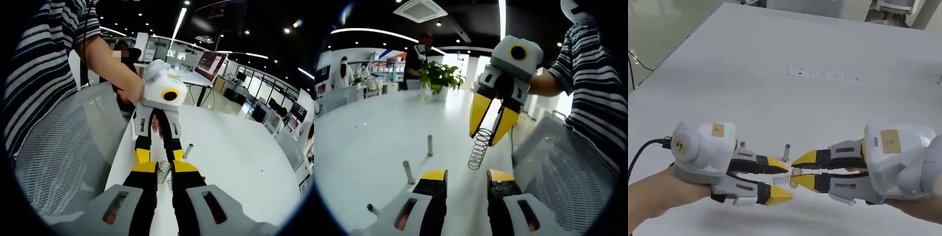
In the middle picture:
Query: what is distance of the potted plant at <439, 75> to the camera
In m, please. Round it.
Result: Looking through the camera, the potted plant at <439, 75> is about 0.73 metres away.
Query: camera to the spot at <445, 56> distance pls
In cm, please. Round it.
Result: The depth of the spot at <445, 56> is 484 centimetres.
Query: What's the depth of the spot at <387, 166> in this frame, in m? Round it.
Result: The spot at <387, 166> has a depth from the camera of 0.17 metres.
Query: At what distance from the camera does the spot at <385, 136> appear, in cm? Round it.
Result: The range from the camera to the spot at <385, 136> is 26 centimetres.
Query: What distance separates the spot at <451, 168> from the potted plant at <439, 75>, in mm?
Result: From the spot at <451, 168> to the potted plant at <439, 75> it is 712 millimetres.
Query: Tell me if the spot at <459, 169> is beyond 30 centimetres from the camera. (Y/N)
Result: N
